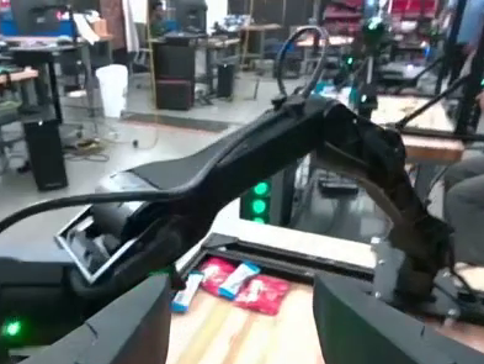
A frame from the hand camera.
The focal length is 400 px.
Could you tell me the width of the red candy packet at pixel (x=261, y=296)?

68 mm wide.

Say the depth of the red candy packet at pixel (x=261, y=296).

Maybe 666 mm.

